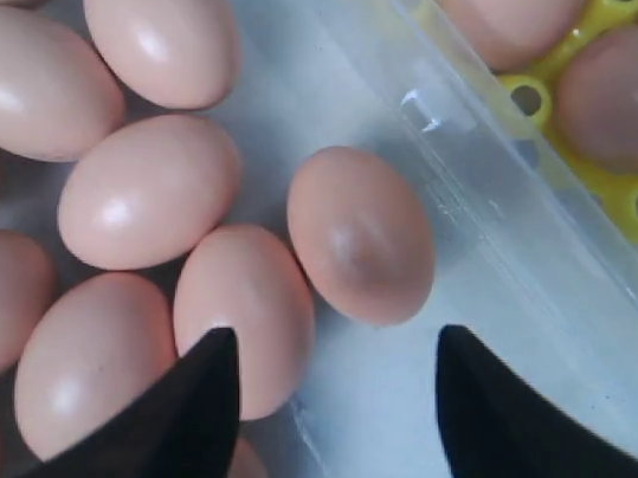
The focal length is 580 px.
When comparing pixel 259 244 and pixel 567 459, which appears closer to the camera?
pixel 567 459

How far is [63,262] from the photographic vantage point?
0.202 m

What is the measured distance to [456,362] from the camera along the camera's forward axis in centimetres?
10.3

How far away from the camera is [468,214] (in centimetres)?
21.6

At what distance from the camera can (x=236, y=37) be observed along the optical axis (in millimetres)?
182

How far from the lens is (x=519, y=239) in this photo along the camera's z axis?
215mm

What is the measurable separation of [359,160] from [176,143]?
53 mm

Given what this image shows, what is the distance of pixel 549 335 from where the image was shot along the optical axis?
213mm

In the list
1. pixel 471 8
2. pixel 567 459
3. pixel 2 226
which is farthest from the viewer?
pixel 2 226

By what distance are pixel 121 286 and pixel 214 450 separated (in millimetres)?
80

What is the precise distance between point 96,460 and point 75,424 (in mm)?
94

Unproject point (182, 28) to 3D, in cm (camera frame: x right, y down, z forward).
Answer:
(-4.0, -6.1, 17.0)

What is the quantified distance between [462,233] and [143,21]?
0.129 metres

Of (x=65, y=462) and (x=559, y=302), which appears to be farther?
(x=559, y=302)

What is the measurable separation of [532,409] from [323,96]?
0.514 ft

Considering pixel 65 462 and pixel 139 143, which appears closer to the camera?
pixel 65 462

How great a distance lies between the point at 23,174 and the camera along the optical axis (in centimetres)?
20.7

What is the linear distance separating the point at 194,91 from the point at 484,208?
4.41 inches

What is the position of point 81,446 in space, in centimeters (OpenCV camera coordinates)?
(-3.1, 2.7, 7.7)

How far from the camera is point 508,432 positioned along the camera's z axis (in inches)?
3.12

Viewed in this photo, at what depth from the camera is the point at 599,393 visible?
0.212 m

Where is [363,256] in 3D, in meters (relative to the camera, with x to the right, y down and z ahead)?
(0.012, 0.005, 0.160)

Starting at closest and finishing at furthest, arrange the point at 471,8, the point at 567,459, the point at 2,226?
1. the point at 567,459
2. the point at 471,8
3. the point at 2,226
